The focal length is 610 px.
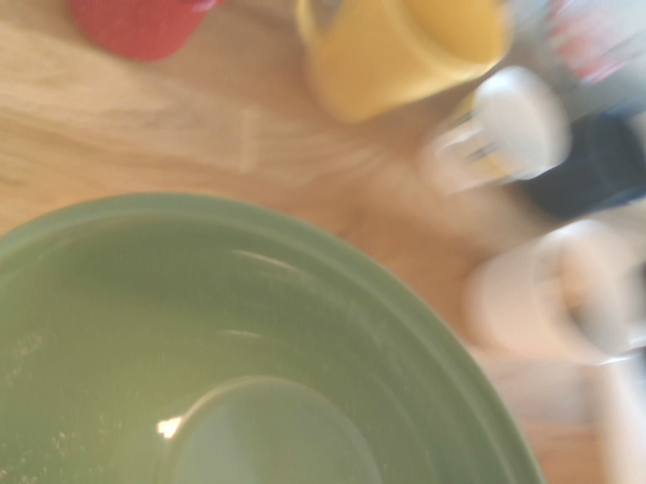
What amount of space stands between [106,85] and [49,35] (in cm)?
4.0

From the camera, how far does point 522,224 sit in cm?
56.1

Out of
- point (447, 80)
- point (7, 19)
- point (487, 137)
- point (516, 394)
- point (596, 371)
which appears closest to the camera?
point (7, 19)

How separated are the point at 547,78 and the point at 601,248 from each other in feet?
0.65

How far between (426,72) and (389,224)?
12.7 centimetres

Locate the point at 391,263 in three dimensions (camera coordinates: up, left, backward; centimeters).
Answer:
(-2.1, -5.0, -46.0)

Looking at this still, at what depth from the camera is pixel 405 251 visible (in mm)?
471

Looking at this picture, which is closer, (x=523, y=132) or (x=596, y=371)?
(x=523, y=132)

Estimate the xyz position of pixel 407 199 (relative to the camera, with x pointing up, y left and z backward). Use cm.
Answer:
(3.0, -6.6, -48.7)

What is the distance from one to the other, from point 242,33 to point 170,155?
117 mm

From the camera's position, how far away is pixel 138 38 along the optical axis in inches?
14.02

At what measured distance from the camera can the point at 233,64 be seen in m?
0.43

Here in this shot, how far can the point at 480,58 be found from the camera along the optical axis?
0.43 meters

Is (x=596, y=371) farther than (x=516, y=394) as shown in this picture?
Yes

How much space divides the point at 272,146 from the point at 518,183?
260 millimetres

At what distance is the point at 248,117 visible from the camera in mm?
420

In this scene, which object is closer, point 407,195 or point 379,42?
point 379,42

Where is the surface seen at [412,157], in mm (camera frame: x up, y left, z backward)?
(64, -72, -501)

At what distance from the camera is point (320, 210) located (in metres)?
0.43

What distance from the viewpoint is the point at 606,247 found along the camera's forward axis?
19.33 inches

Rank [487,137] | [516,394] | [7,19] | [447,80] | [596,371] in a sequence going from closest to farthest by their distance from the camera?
1. [7,19]
2. [447,80]
3. [487,137]
4. [516,394]
5. [596,371]

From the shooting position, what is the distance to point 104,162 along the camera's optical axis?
0.35 meters

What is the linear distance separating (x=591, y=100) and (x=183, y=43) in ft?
1.38
